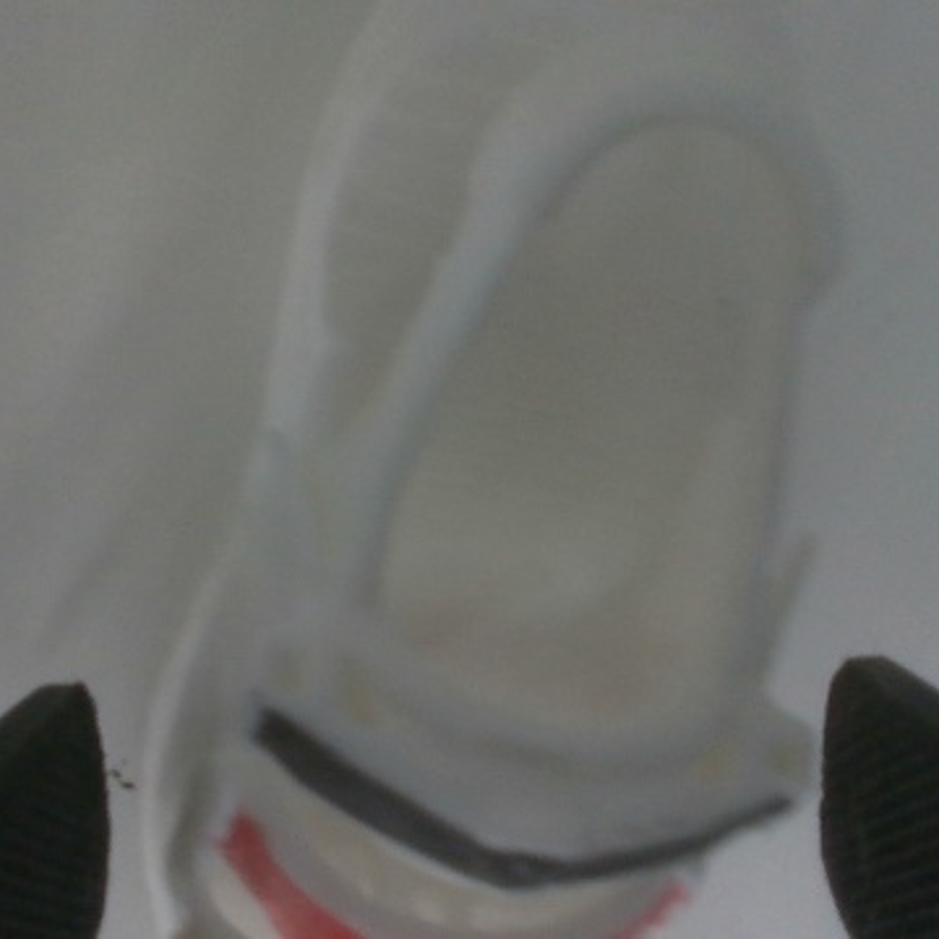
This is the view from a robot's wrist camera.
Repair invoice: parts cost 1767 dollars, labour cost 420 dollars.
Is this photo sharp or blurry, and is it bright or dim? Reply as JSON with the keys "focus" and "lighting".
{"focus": "blurry", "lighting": "dim"}

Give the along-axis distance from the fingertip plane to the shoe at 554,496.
2.9 cm

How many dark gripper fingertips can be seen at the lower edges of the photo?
There are two dark gripper fingertips.

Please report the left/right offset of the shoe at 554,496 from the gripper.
right: 0.9 cm

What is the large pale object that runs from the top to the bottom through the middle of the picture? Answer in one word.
Shoe

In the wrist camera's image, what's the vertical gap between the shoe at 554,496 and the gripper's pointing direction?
up: 1.6 cm

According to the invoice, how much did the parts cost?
The parts cost 1767 dollars.

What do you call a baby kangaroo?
A joey

